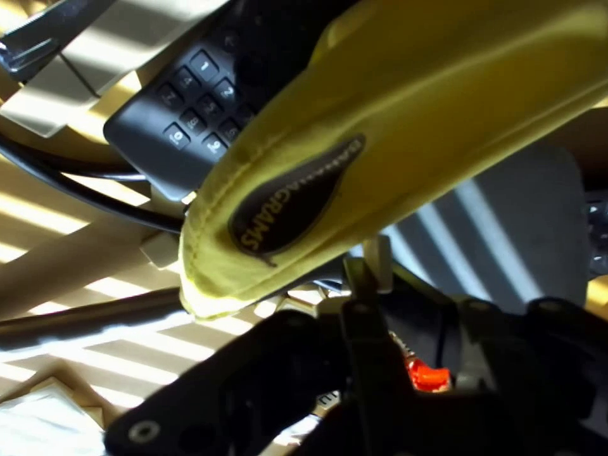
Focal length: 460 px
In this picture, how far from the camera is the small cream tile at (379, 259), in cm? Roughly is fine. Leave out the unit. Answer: 16
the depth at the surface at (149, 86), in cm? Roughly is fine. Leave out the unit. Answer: 18
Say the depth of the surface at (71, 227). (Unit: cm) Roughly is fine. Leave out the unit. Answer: 24
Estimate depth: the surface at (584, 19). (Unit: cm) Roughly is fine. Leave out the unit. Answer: 16
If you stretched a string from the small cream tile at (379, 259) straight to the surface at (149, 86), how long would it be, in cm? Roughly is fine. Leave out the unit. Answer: 11
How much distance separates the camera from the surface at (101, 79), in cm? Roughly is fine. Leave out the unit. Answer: 17
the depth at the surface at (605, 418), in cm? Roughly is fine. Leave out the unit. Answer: 10
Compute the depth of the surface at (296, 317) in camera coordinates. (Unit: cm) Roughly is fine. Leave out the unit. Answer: 12
